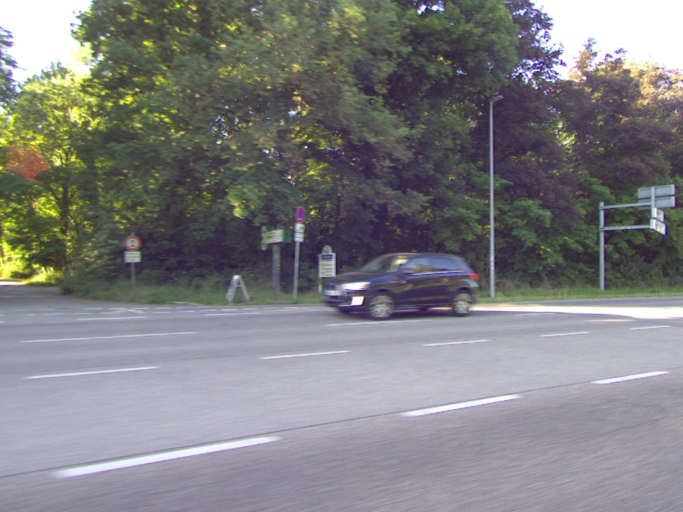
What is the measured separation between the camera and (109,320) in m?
11.7

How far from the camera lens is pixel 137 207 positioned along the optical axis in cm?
2507

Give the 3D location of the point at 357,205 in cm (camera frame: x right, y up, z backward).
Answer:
(63, 202, -2279)

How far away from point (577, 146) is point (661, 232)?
261 inches

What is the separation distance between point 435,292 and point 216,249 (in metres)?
14.4

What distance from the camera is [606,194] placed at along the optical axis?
3094cm

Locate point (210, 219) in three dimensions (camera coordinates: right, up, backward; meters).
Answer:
(-5.14, 1.39, -21.51)

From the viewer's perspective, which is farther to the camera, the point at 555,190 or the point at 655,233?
the point at 655,233

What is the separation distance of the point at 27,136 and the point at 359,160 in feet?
138

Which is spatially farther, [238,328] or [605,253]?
[605,253]

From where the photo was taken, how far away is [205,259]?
83.1ft

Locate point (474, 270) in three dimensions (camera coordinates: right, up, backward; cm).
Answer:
(363, -38, -1528)

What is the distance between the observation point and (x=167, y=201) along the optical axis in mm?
24849

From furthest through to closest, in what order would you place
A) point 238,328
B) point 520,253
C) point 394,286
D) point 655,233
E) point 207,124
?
point 655,233, point 520,253, point 207,124, point 394,286, point 238,328

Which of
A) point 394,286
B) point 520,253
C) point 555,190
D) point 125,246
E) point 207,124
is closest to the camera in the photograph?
point 394,286

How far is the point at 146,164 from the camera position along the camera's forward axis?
22.5 meters

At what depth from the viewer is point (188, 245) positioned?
2575 centimetres

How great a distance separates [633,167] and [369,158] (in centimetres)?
1747

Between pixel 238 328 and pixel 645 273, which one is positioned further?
pixel 645 273

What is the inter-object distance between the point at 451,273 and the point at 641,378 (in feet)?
25.8

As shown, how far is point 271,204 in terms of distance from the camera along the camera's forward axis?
79.0ft

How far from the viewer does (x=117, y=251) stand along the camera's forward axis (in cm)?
2575

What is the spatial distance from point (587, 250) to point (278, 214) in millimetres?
20597
